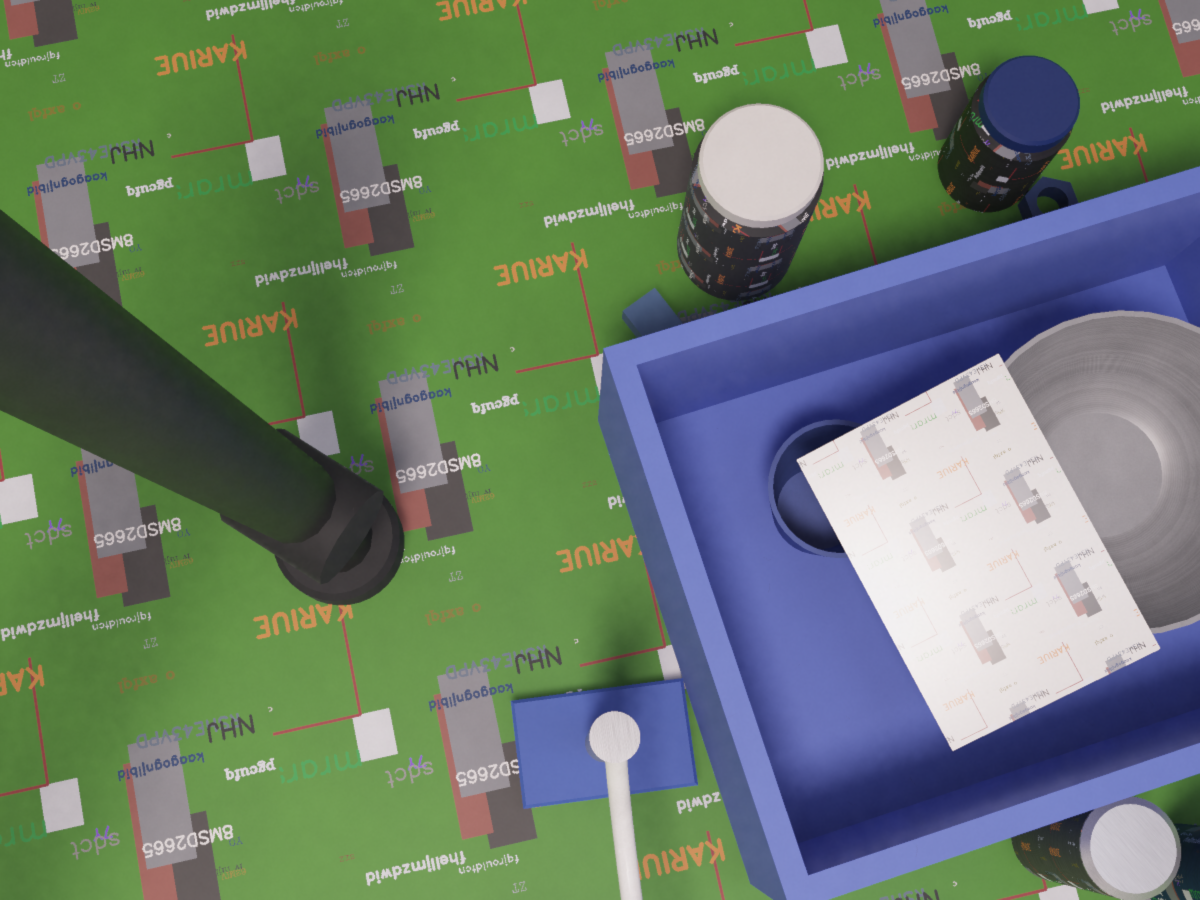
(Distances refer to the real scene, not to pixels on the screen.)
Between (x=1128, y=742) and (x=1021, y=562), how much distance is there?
15.0 cm

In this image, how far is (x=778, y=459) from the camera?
0.87 metres

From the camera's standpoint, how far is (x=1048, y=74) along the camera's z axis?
888 mm

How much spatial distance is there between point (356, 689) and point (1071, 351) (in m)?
0.47

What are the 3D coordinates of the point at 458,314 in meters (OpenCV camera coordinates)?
(-0.092, -0.088, 0.967)

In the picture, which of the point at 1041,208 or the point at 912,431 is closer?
the point at 912,431

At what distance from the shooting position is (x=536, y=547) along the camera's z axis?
3.075 feet

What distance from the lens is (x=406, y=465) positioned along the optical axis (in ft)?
3.10

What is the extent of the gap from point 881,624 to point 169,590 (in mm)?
443

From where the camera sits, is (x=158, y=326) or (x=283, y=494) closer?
(x=283, y=494)

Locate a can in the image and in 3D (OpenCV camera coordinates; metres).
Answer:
(1106, 850), at (0.263, 0.208, 0.776)

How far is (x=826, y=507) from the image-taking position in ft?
2.66

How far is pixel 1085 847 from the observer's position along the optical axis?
2.551ft

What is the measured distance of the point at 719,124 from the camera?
0.84 metres

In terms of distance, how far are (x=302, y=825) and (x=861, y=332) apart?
0.45 m

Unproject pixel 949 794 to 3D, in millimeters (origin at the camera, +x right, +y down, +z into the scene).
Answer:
(210, 207, 896)

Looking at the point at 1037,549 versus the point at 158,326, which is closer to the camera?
the point at 1037,549

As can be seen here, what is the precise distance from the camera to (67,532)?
0.93 meters
